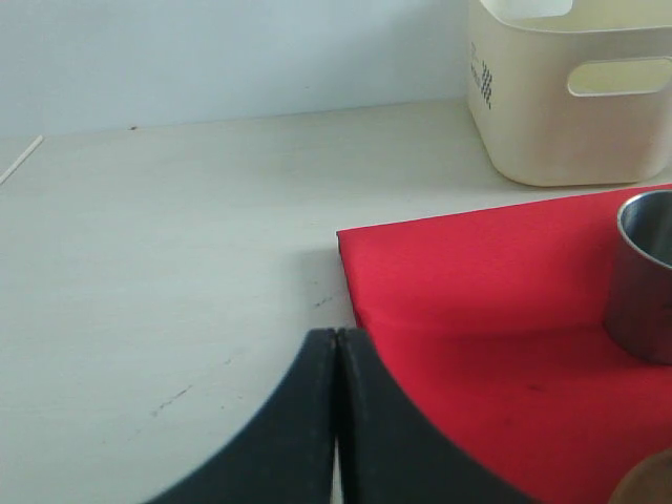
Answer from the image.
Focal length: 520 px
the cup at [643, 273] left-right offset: Right 0.16 m.
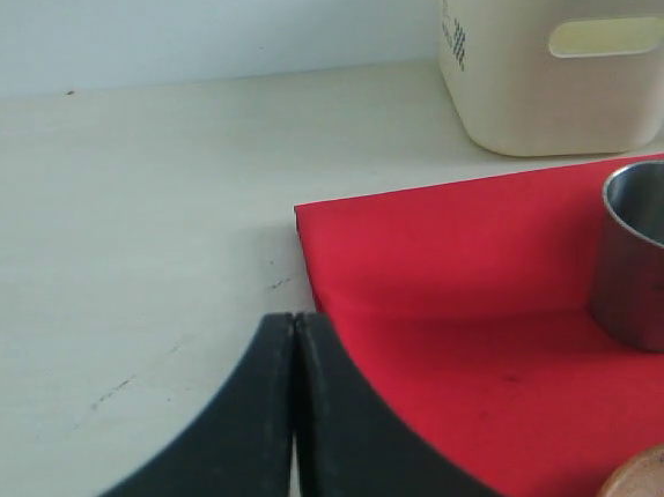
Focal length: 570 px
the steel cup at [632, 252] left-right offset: Right 0.16 m.
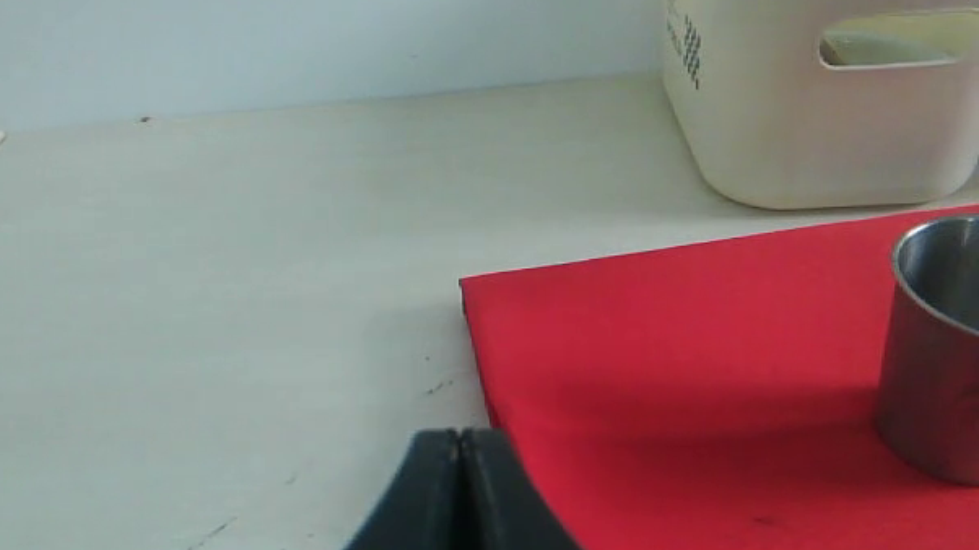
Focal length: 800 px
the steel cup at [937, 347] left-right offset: Right 0.16 m.
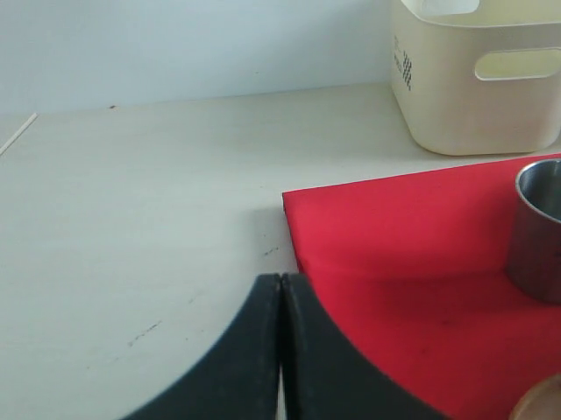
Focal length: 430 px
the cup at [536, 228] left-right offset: Right 0.16 m.
